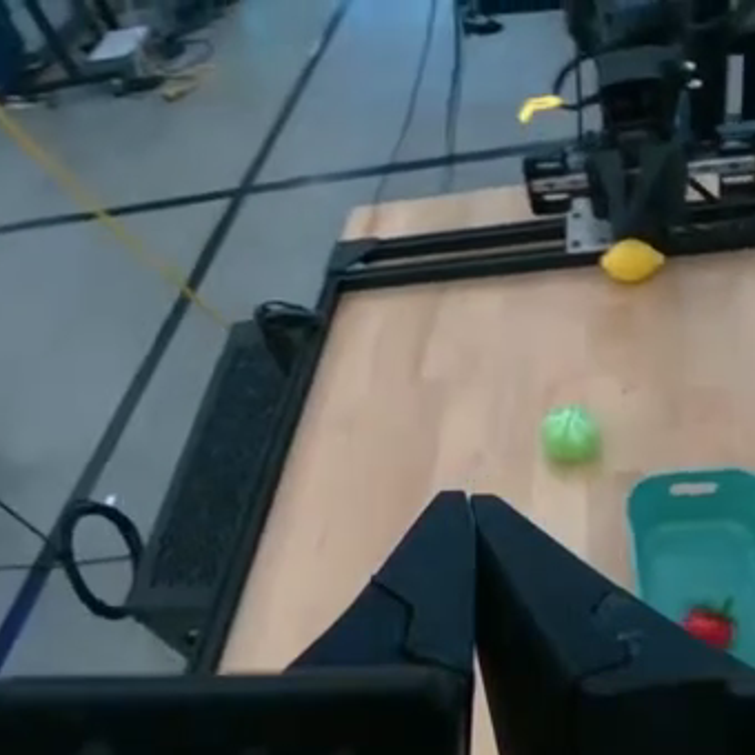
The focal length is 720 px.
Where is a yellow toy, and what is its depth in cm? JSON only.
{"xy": [633, 263], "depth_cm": 74.1}
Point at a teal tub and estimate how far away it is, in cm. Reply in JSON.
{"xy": [738, 545], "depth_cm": 53.8}
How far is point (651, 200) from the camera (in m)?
0.54
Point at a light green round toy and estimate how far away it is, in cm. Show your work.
Pixel: (574, 436)
Edges: (566, 405), (574, 464)
Size in pixels = √((574 - 566)² + (464 - 405)²) = 60 px
Physical size ≈ 5.1 cm
Depth = focal length · physical size / size in pixels = 720 · 5.1 / 60 = 61.2 cm
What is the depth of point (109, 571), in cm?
169.0
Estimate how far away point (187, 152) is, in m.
3.18
